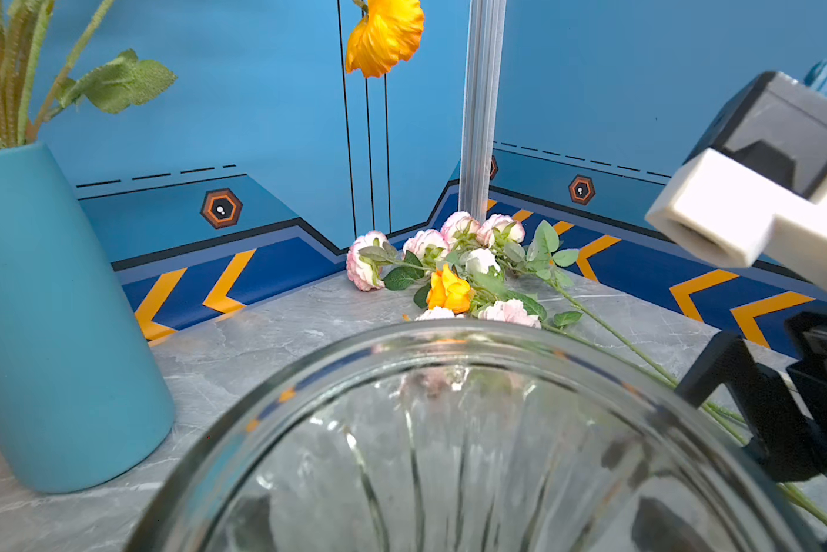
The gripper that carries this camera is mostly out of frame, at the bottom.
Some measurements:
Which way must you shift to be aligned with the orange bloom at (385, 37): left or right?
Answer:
left
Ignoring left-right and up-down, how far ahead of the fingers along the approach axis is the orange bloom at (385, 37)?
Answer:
25 cm
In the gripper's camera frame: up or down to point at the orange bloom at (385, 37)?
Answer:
up
